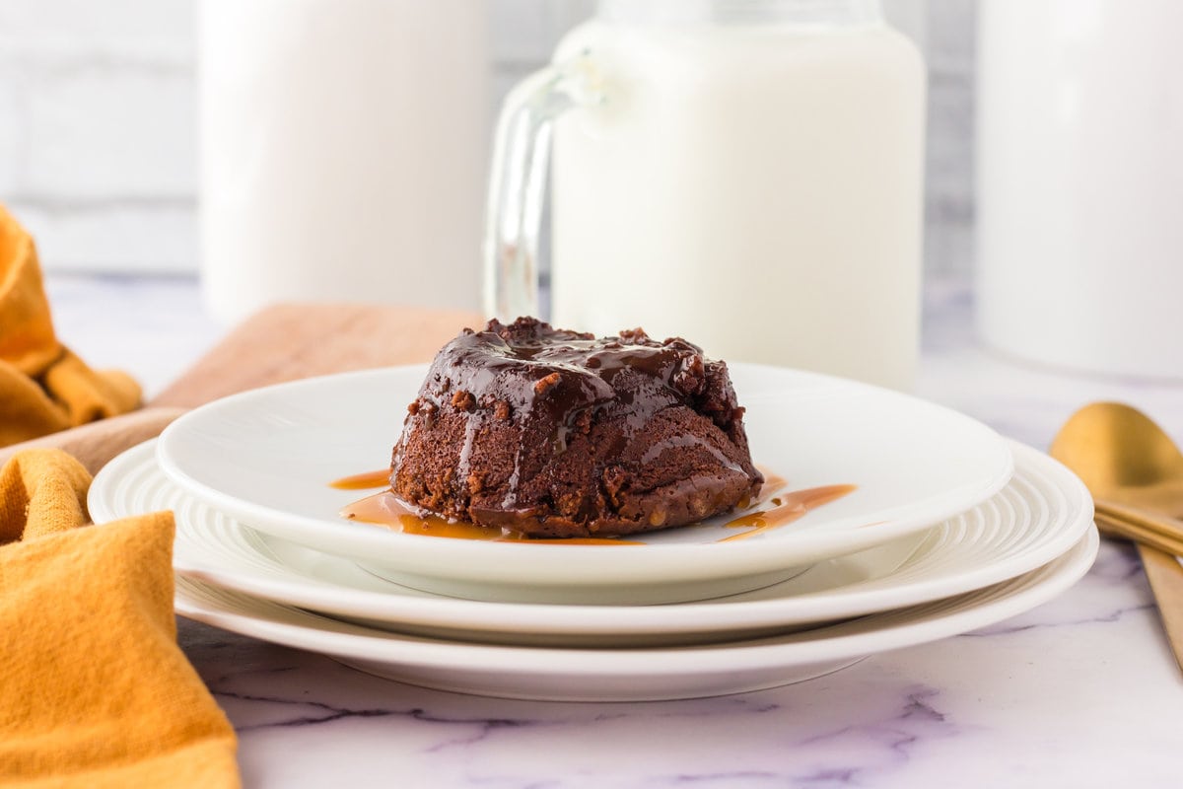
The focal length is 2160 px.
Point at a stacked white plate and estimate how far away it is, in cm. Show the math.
Location: (599, 599)
Edge pixels: (96, 514), (1089, 549)
Size in the image = sqrt((1089 - 96)^2 + (549 - 514)^2) = 994 px
Real size: about 20.9 cm
Depth = focal length * real size / size in the image = 2160 * 20.9 / 994 = 45.4 cm
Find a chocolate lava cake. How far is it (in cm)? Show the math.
Location: (572, 432)
Edge pixels: (404, 428), (745, 439)
Size in the image = sqrt((745 - 404)^2 + (439 - 428)^2) = 341 px
Real size: about 7.9 cm
Depth = focal length * real size / size in the image = 2160 * 7.9 / 341 = 50.0 cm
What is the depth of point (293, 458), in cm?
53.1
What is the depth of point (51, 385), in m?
0.656
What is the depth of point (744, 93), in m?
0.668
